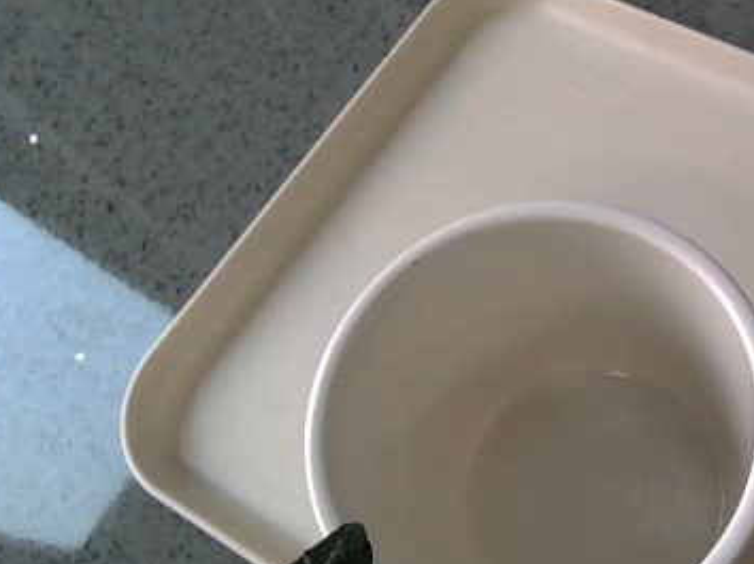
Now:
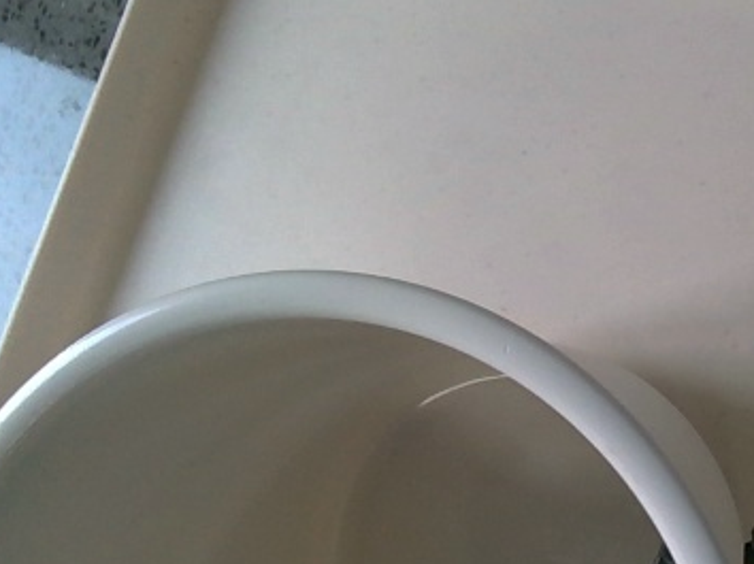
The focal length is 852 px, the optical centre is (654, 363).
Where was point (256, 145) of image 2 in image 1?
[390, 227]
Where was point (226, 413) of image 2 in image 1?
[427, 312]
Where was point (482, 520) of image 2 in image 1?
[511, 475]
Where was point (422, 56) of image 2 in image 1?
[515, 191]
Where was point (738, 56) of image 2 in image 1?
[716, 220]
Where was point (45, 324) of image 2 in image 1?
[210, 315]
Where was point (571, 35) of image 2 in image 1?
[614, 193]
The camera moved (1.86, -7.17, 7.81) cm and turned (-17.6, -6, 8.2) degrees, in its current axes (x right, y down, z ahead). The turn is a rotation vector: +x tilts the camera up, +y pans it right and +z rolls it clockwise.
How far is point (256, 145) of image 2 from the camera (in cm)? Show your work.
In image 1: (390, 227)
Lens distortion: small
Corrected for the turn = (390, 227) rotated by (17.6, 6, -8.2) degrees = (428, -18)
Disparity in x = 428 − 256 = 172 px
Pixels from centre = 428 − 654 = -226 px
Depth = (focal length × move right − pixels from centre × move ahead) ÷ disparity = (852 × 1.86 − (-226) × 7.81) ÷ 172 = (1584.72 − (-1765.06)) ÷ 172 = 3349.78 ÷ 172 = 19.5 cm
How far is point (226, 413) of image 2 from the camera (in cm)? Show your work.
In image 1: (427, 312)
Lens distortion: small
Corrected for the turn = (427, 312) rotated by (17.6, 6, -8.2) degrees = (485, 70)
Disparity in y = 70 − 413 = -343 px
Pixels from centre = 70 − 363 = -293 px
Depth = (focal length × move down − pixels from centre × move ahead) ÷ disparity = (852 × (-7.17) − (-293) × 7.81) ÷ (-343) = (-6108.84 − (-2288.33)) ÷ (-343) = -3820.51 ÷ (-343) = 11.1 cm
